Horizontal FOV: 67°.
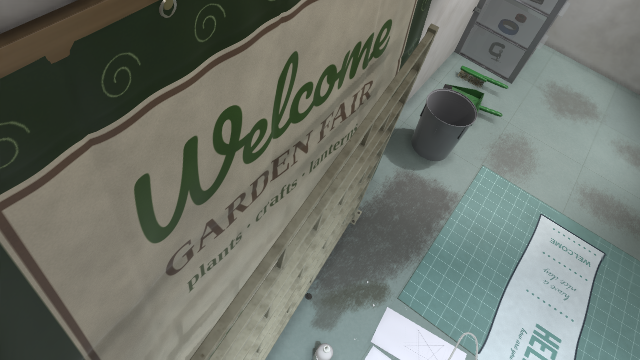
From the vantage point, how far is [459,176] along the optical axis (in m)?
2.301

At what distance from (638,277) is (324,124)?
1.740 meters

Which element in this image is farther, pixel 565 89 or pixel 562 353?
pixel 565 89

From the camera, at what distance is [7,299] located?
0.614 m

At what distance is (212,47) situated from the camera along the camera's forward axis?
2.419ft

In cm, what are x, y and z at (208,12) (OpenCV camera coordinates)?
(-15.8, -23.8, 68.5)

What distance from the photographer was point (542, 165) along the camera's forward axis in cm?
245.5

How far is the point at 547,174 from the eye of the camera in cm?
242.2

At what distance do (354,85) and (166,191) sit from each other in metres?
0.656

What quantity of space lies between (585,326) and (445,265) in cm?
59.8

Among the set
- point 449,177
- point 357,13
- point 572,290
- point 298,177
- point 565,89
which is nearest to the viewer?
point 357,13

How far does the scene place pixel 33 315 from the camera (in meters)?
0.673

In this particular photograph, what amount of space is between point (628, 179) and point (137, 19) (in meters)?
2.666

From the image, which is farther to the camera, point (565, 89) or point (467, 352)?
point (565, 89)

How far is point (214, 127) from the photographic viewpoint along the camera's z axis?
845 mm

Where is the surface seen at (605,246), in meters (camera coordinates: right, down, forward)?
(1.305, 0.304, 2.206)

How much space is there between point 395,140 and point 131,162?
1797mm

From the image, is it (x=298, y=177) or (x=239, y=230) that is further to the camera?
(x=298, y=177)

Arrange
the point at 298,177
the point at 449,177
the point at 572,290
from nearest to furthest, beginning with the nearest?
the point at 298,177, the point at 572,290, the point at 449,177

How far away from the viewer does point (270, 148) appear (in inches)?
42.56

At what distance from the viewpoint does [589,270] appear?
2.106 metres

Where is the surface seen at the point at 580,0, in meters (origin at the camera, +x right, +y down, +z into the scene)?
(1.553, -1.070, 2.877)

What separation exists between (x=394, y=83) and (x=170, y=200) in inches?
23.36
